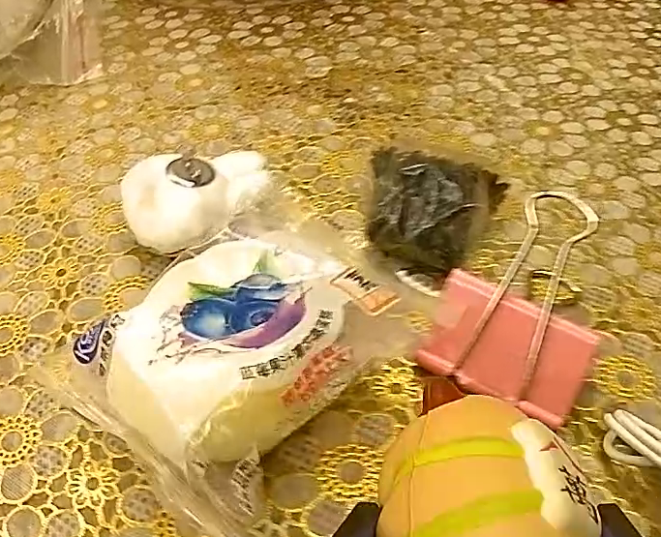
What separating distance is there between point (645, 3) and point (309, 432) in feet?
1.364

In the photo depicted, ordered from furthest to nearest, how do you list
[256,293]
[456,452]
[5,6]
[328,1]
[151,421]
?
[328,1] > [5,6] > [256,293] > [151,421] > [456,452]

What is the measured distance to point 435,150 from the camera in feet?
1.016

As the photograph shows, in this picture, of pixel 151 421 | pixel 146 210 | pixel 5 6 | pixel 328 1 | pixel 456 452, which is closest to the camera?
pixel 456 452

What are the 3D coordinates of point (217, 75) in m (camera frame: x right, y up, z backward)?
(-0.060, 0.097, -0.356)

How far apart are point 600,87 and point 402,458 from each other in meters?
0.289

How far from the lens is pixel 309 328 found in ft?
0.587

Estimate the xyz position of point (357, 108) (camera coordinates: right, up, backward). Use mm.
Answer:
(11, 74, -334)

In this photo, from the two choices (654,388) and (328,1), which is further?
(328,1)

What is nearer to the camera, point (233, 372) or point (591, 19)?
point (233, 372)

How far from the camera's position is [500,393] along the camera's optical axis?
8.13 inches

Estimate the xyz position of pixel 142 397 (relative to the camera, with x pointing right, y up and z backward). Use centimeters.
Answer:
(-4.6, -3.0, -16.9)

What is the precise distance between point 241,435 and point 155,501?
46 millimetres

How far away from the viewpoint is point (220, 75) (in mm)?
356

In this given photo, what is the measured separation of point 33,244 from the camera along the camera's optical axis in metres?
0.268

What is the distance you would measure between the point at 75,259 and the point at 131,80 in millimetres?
132

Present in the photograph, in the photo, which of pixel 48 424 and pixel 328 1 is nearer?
pixel 48 424

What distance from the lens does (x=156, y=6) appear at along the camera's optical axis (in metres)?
0.423

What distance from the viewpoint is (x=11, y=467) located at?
7.82 inches

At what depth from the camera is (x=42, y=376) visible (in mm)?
223

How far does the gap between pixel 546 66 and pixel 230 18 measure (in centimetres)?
18.1

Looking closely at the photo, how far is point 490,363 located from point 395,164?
9.0cm

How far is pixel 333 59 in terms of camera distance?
36.8cm
